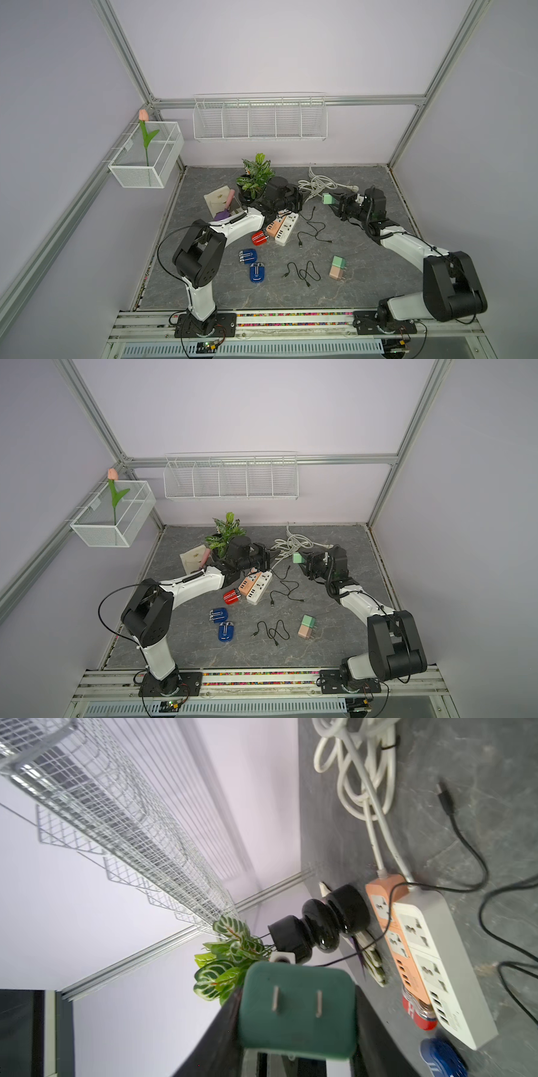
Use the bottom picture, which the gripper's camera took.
teleop check: sideways distance from claw to the adapter at (297, 1006)? -> right by 1mm
Depth reading at the adapter at (297, 1006)? -> 75mm
